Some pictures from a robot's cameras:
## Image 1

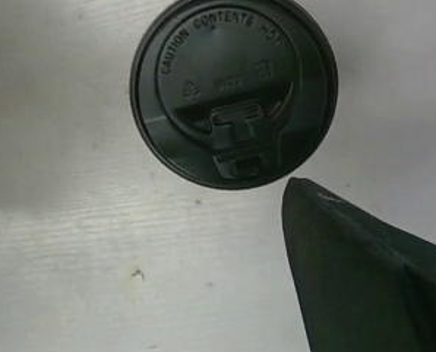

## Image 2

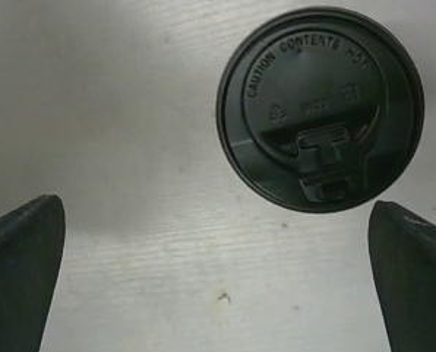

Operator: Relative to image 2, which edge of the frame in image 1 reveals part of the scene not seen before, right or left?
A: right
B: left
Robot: A
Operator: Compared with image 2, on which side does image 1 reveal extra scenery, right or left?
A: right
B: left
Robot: A
